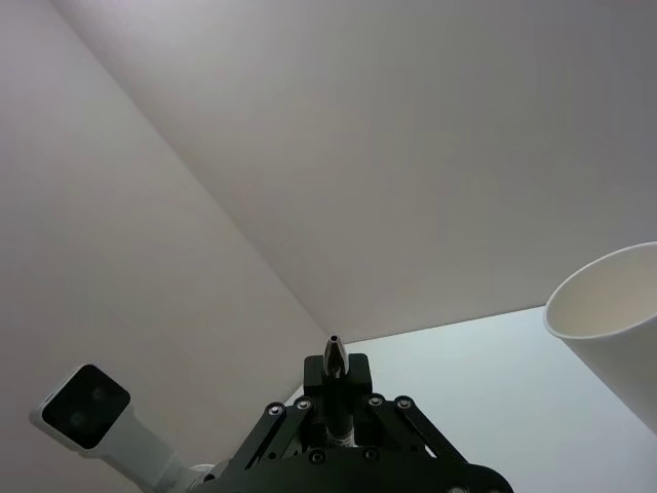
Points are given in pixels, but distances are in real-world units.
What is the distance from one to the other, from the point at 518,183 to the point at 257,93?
1.264 feet

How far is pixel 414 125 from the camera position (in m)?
0.467

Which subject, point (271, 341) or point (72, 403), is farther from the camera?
point (271, 341)

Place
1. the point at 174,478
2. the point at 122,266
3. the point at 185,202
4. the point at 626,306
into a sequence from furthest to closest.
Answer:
the point at 185,202 > the point at 122,266 > the point at 174,478 > the point at 626,306

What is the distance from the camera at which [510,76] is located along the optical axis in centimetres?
36.7

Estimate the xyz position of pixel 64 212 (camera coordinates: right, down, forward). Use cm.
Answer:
(-45.4, -6.0, 69.5)

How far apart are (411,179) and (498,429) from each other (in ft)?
0.981

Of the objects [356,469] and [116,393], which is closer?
[356,469]

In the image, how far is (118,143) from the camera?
776 mm

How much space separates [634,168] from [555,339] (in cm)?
18.5

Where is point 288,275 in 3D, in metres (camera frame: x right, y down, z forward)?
(-0.083, 0.065, 0.910)

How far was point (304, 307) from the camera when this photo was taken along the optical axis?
920 mm

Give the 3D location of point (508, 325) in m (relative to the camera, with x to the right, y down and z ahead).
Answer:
(0.231, 0.099, 0.509)

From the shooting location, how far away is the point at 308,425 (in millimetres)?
143

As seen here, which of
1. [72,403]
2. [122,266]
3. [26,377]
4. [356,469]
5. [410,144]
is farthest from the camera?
[122,266]

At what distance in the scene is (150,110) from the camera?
84.3 cm

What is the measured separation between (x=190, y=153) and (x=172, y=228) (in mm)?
174

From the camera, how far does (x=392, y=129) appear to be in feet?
1.608

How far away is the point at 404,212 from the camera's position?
557 mm

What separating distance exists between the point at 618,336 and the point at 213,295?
0.702m

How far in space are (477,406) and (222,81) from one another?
573 mm

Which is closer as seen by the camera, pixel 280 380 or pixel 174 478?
pixel 174 478

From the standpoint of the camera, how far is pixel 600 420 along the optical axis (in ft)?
1.029
